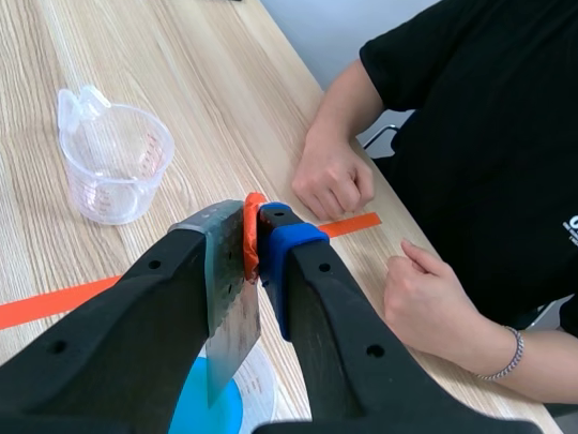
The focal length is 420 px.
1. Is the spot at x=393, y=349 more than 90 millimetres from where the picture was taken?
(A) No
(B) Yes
A
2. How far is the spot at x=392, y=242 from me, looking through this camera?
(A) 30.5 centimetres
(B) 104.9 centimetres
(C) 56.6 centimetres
C
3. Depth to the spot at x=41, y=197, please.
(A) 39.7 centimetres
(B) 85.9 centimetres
A
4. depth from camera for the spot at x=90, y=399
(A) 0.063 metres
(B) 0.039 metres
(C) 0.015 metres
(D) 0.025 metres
A
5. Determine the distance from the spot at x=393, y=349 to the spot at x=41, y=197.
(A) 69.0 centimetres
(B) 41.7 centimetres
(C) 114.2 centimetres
B
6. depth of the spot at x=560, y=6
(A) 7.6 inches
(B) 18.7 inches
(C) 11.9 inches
B
